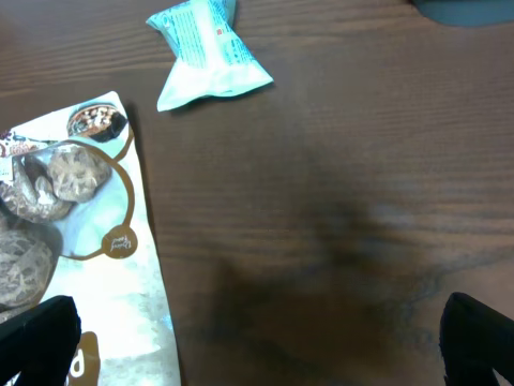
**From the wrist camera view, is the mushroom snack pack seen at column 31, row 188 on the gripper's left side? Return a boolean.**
true

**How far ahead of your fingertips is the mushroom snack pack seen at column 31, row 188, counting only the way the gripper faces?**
around 0.133 m

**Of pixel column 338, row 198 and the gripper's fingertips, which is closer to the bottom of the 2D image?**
the gripper's fingertips

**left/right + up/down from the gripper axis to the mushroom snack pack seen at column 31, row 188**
left 0.137 m, down 0.024 m

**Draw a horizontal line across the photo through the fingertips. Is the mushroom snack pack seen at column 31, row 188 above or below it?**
above

